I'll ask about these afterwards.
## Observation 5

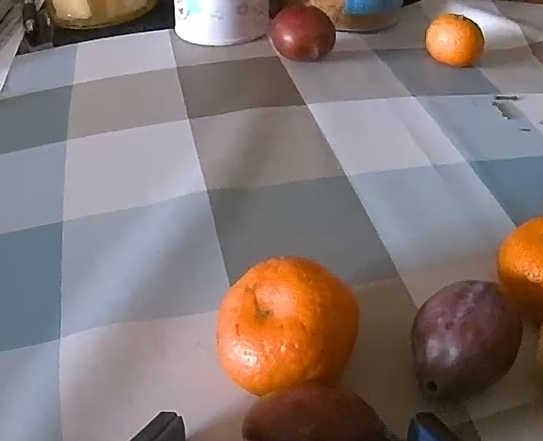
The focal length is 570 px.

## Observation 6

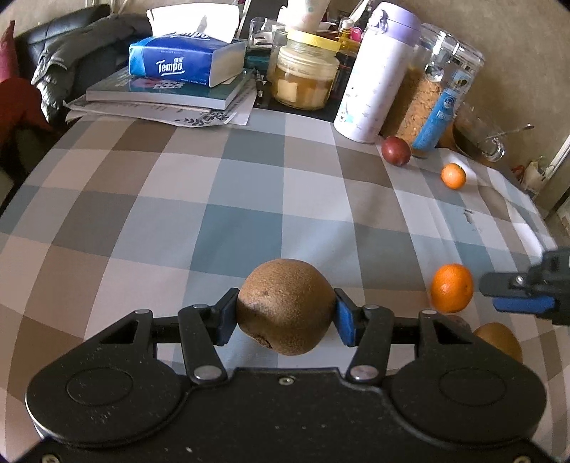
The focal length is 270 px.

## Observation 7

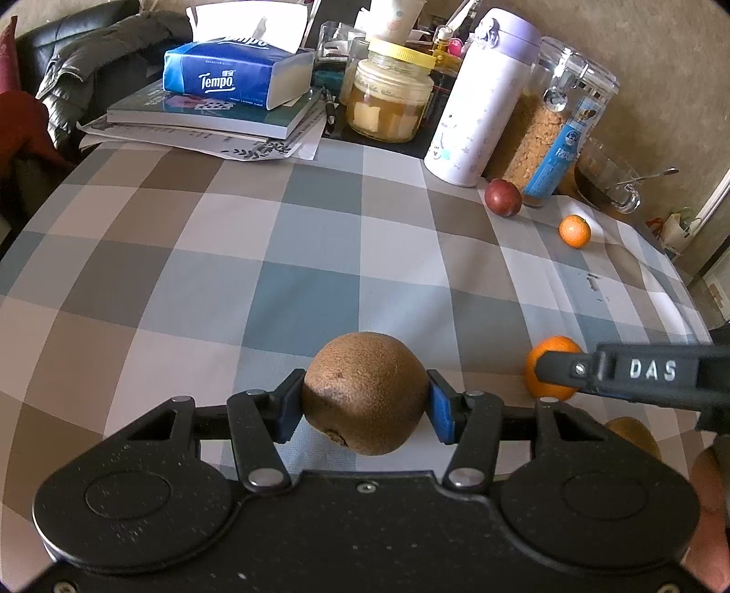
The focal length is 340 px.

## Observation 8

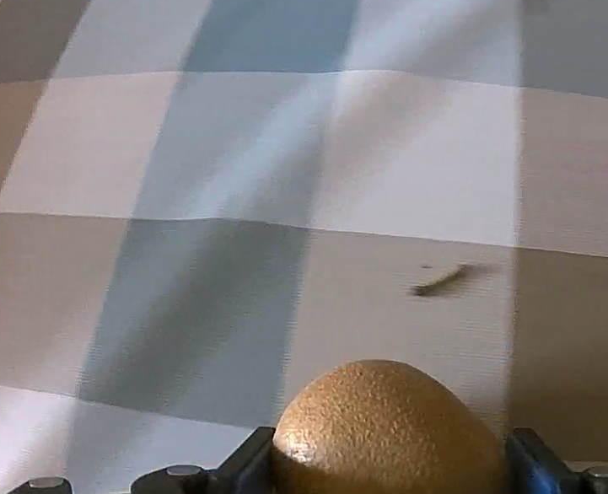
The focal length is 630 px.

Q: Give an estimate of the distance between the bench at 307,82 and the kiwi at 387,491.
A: approx. 156 mm
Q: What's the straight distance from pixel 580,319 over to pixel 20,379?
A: approx. 181 mm
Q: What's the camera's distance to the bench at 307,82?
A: approx. 226 mm
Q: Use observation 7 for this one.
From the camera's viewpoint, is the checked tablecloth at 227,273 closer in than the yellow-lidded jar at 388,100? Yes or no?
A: yes
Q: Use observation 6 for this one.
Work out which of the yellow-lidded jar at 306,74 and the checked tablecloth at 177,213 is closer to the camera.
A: the checked tablecloth
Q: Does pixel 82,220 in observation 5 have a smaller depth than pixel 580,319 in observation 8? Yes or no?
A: no
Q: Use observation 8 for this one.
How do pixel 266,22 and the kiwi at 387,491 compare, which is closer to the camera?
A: the kiwi at 387,491
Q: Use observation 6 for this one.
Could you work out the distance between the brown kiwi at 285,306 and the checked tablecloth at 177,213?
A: approx. 131 mm
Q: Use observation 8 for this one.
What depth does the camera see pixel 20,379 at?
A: approx. 195 mm
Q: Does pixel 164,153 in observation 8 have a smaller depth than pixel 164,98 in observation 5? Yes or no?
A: yes
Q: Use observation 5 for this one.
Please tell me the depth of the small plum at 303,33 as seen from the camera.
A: approx. 325 mm
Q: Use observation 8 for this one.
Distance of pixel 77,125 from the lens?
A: approx. 237 mm
